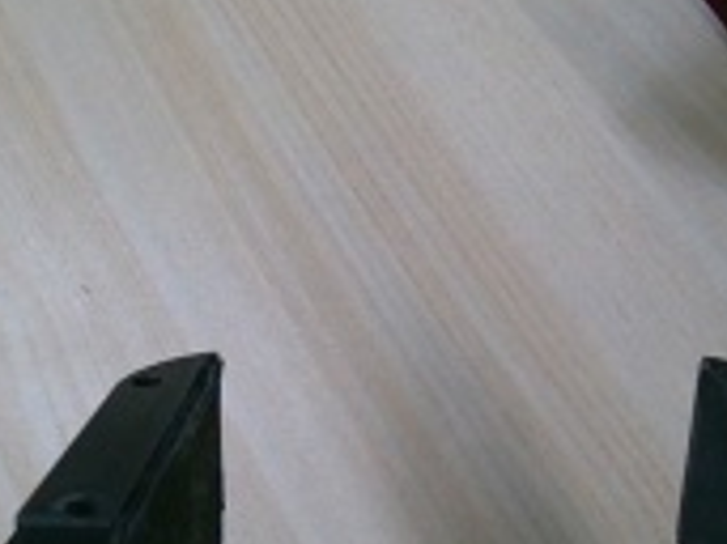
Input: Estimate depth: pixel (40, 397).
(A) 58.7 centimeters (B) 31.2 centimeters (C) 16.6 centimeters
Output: C
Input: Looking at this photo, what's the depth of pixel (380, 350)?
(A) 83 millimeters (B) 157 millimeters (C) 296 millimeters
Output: B
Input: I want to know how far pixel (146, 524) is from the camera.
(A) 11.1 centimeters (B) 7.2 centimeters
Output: B
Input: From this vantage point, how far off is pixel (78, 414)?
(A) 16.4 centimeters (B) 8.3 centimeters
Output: A
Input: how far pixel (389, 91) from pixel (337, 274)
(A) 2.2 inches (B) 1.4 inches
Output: B
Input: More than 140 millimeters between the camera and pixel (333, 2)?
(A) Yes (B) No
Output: A
